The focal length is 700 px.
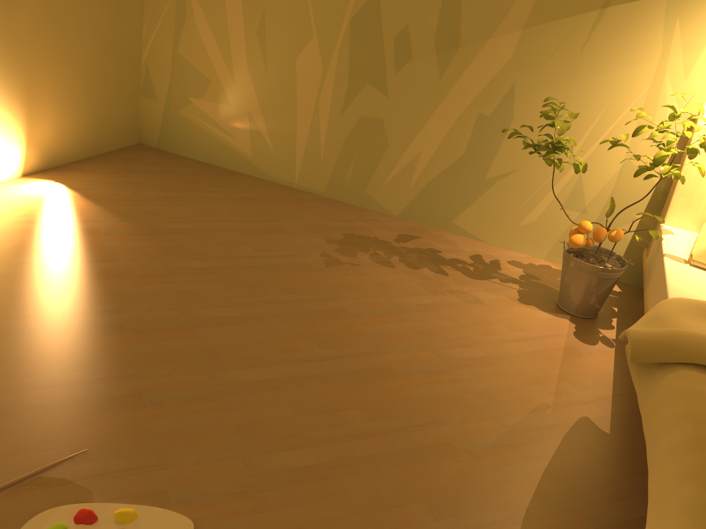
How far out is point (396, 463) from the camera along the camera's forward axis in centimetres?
187

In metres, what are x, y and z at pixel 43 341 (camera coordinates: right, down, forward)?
(-0.94, 0.23, 2.12)

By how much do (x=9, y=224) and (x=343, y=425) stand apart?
5.62 feet

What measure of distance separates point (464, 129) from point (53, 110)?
199cm

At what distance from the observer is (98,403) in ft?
6.22

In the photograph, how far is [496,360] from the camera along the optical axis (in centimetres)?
246

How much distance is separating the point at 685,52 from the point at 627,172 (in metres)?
0.55

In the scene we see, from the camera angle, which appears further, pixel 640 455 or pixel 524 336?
pixel 524 336

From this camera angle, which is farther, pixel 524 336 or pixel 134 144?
pixel 134 144

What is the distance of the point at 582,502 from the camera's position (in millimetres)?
1855

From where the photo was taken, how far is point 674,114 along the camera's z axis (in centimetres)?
271

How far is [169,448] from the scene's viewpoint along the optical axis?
70.2 inches

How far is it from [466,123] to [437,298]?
99cm

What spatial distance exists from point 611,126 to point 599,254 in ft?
2.10

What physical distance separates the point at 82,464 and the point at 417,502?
827 mm

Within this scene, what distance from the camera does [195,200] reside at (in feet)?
11.1

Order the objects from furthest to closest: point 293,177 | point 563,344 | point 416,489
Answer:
point 293,177 → point 563,344 → point 416,489

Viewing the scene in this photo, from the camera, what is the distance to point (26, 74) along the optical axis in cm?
315

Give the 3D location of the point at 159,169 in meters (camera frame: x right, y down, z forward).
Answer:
(-1.03, -0.50, 3.71)

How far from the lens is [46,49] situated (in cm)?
322

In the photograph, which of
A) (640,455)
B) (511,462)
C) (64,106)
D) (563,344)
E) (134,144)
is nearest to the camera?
(511,462)

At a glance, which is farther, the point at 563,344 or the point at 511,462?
the point at 563,344

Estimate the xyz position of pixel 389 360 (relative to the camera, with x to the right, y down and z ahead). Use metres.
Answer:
(0.12, 0.32, 2.34)
